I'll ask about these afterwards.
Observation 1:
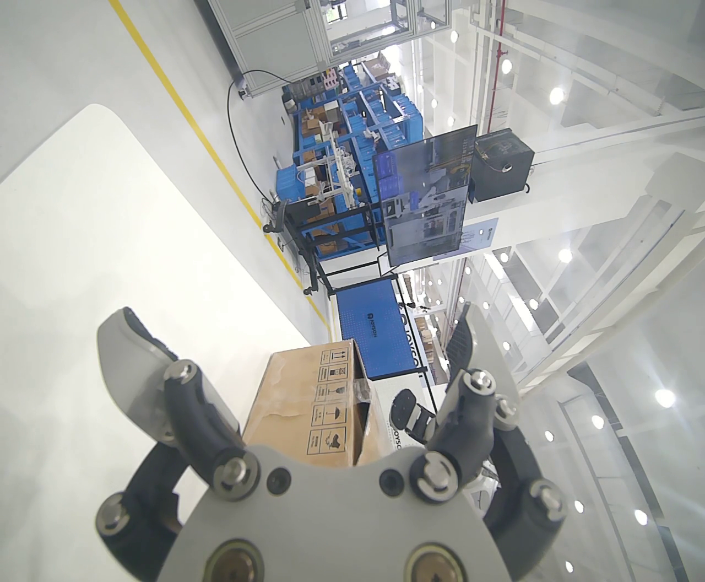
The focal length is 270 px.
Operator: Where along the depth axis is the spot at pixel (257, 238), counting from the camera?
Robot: 2093 mm
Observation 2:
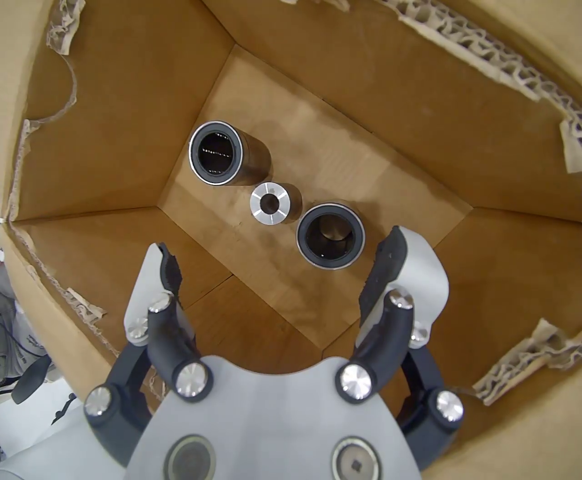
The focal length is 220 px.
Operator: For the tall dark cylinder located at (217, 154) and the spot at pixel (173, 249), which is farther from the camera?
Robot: the spot at pixel (173, 249)
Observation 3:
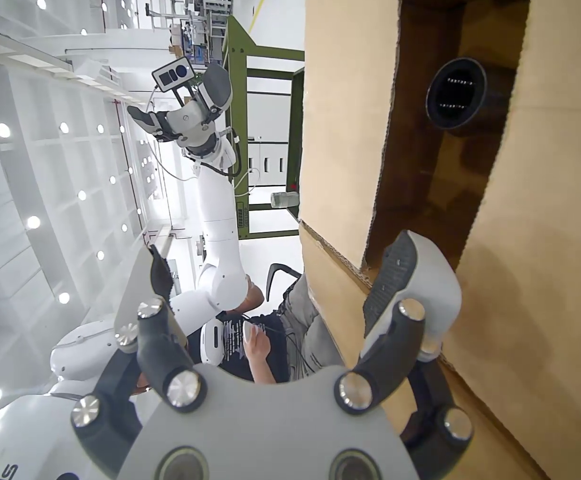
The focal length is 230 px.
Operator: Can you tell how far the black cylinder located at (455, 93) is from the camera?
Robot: 169 mm
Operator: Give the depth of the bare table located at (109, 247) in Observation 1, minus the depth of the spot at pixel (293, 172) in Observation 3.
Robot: -941 mm
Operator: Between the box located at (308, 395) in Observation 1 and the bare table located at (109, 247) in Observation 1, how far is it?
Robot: 288 mm
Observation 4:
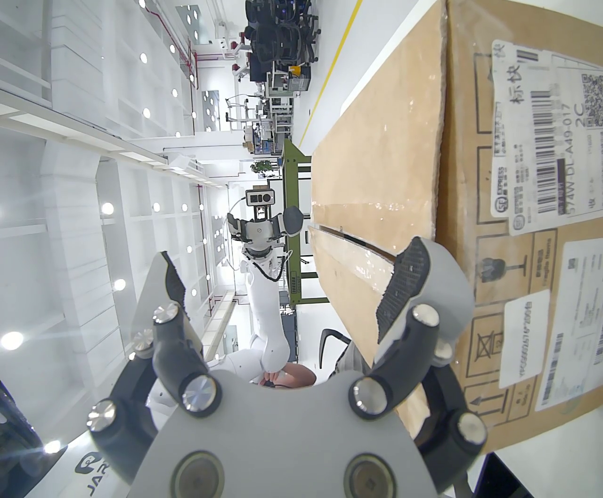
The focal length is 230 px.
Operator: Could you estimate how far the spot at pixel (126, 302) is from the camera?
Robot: 4490 mm
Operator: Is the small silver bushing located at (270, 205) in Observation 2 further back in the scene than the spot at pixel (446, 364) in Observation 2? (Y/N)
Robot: Y
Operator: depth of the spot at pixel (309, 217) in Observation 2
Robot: 164 mm
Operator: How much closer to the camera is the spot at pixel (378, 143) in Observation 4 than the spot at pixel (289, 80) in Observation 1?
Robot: 2357 mm
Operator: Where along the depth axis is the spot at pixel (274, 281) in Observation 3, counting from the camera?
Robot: 1218 mm
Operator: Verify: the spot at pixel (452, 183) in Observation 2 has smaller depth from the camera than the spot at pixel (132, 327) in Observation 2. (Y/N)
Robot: N
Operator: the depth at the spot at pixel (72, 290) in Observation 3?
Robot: 4587 mm
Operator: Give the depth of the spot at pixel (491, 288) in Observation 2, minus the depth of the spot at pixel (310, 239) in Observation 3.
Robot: -140 mm
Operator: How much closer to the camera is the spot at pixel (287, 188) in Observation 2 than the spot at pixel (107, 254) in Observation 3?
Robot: 5482 mm
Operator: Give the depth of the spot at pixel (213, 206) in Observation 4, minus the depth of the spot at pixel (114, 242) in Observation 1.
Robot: 6734 mm
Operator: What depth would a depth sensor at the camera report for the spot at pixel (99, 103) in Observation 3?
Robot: 5172 mm
